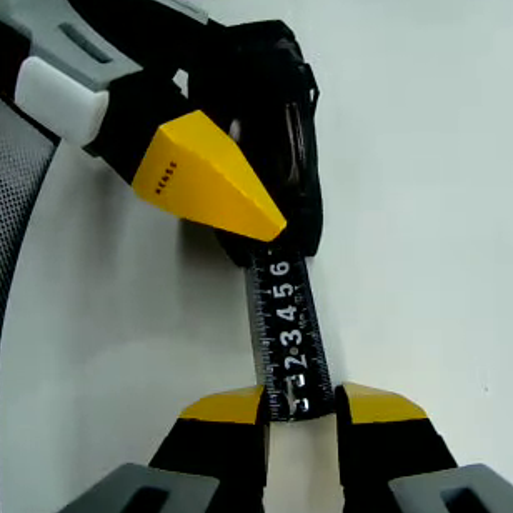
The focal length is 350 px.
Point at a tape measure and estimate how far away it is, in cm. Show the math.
Pixel: (285, 328)
Endpoints: (254, 341), (319, 327)
Apparent size = sqrt((319 - 254)^2 + (341 - 327)^2) = 66 px
Physical size ≈ 2.3 cm
Distance = focal length * physical size / apparent size = 350 * 2.3 / 66 = 12.2 cm
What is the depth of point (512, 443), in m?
0.101
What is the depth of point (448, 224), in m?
0.164
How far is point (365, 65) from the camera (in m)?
0.251
